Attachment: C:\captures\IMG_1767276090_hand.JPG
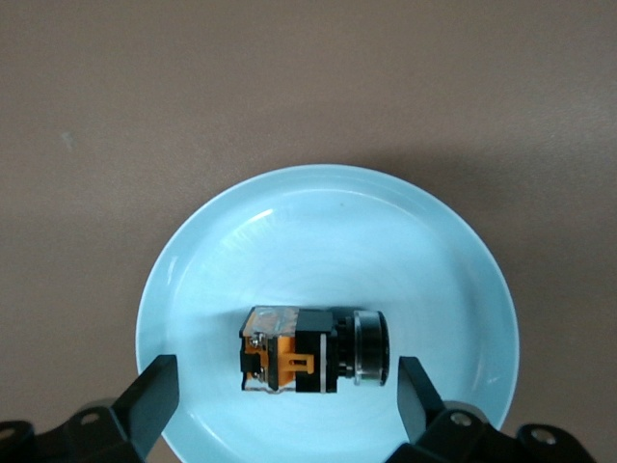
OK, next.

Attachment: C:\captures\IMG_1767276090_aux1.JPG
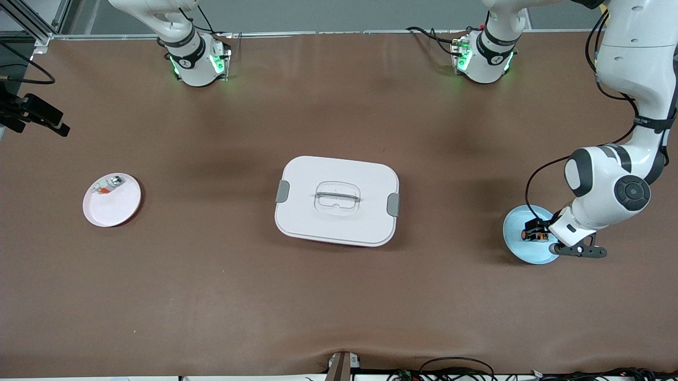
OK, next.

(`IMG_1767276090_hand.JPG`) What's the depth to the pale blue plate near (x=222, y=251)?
18.8 centimeters
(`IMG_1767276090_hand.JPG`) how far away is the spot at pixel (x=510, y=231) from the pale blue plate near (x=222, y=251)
14.6 centimeters
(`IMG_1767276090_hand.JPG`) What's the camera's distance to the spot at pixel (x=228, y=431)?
20.1 centimeters
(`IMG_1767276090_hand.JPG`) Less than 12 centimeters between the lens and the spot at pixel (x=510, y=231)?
no
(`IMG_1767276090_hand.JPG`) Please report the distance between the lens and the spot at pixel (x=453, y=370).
19.1 centimeters
